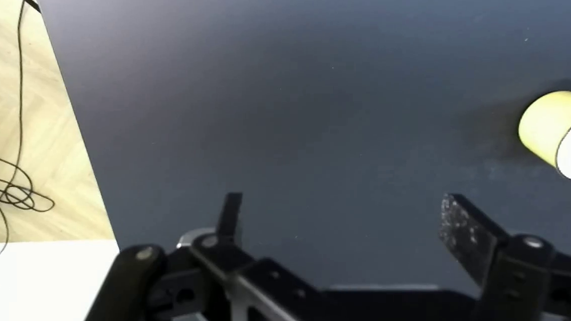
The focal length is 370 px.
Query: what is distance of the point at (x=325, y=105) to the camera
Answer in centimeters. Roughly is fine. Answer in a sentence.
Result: Seen from the camera, the point at (x=325, y=105) lies at a depth of 49 cm.
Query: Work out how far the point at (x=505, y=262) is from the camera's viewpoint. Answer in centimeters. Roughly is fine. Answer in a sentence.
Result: In camera coordinates, the point at (x=505, y=262) has a depth of 10 cm.
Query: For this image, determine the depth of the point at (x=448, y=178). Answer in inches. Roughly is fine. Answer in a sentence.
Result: The point at (x=448, y=178) sits 22 in from the camera.
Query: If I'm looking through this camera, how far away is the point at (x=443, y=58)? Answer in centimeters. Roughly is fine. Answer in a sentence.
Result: The point at (x=443, y=58) sits 47 cm from the camera.
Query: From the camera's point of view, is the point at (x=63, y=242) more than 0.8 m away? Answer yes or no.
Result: yes
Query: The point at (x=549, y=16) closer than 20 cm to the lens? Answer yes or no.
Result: no
